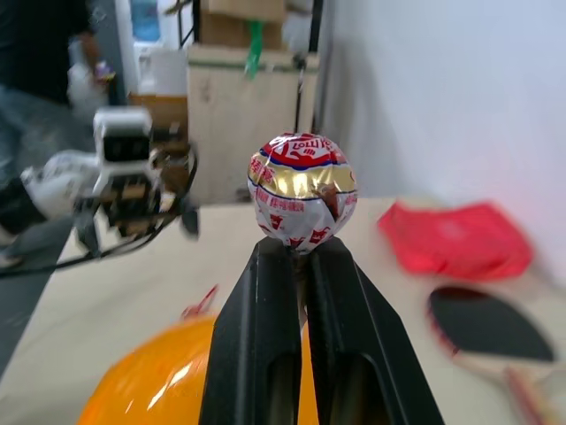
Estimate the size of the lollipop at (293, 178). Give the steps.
Actual size: about 2.7 cm
Edges: (268, 142), (333, 235)
Apparent size = sqrt((333 - 268)^2 + (235 - 142)^2) = 113 px
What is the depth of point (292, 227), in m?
0.08
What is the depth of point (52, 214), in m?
0.35
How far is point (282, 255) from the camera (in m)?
0.08
